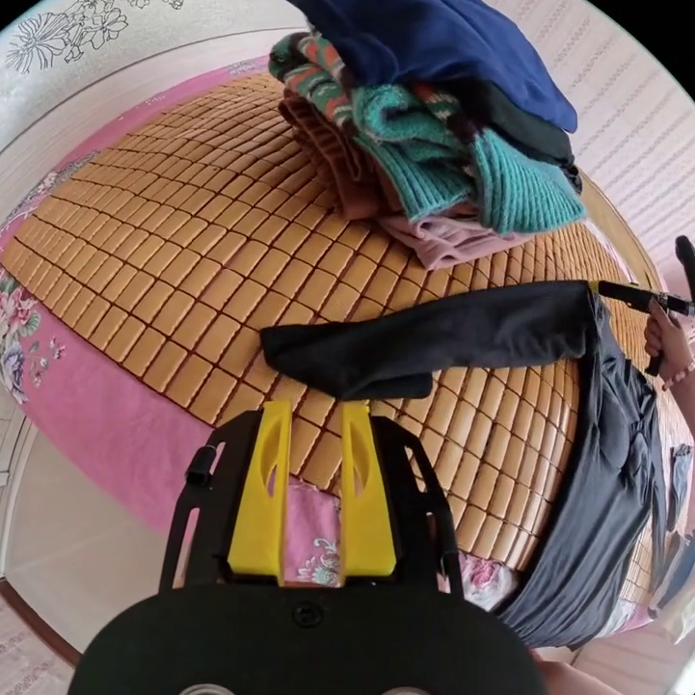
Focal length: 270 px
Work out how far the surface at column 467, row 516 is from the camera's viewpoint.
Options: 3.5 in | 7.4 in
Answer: 7.4 in
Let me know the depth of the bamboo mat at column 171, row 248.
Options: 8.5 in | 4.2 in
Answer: 8.5 in
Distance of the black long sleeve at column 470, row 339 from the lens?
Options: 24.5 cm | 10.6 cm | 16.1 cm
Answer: 24.5 cm
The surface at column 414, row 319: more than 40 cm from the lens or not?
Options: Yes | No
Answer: No
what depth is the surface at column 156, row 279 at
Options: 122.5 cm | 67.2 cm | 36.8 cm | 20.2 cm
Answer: 20.2 cm
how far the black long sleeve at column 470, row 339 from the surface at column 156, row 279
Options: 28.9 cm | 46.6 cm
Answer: 28.9 cm
